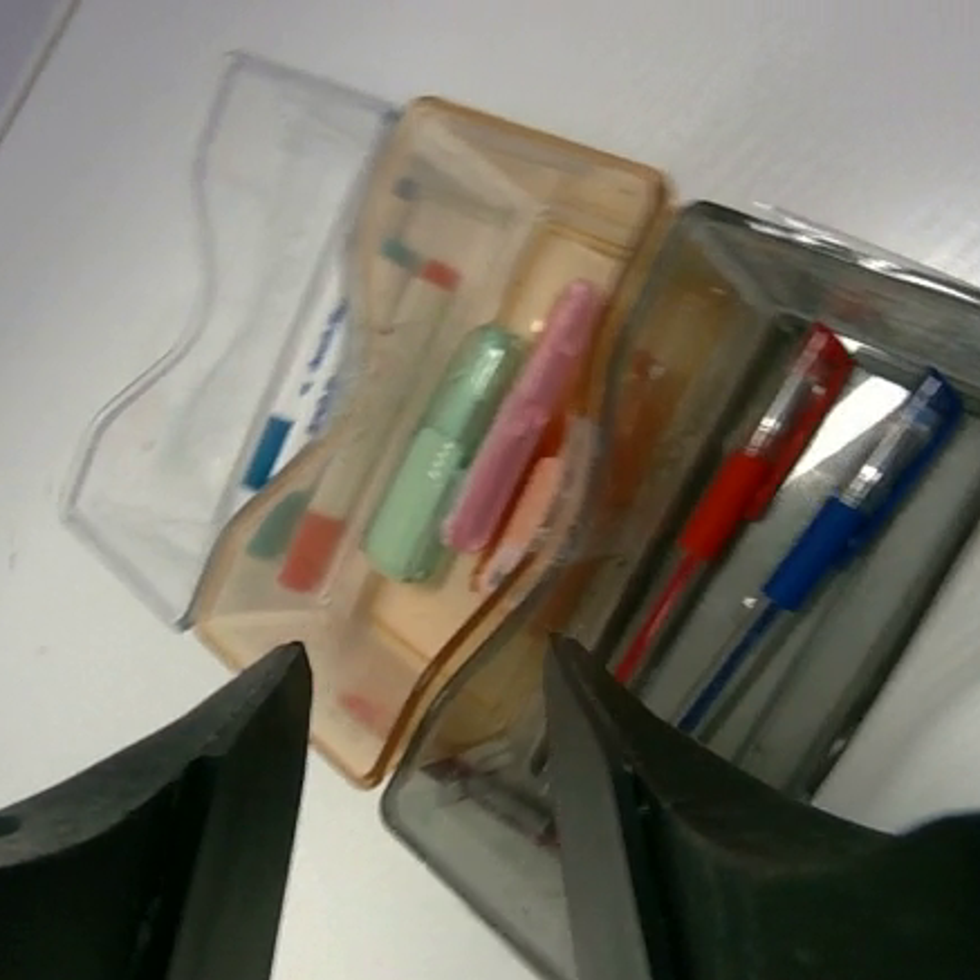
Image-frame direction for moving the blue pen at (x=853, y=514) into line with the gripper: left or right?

Left.

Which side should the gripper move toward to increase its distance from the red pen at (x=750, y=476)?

Left.

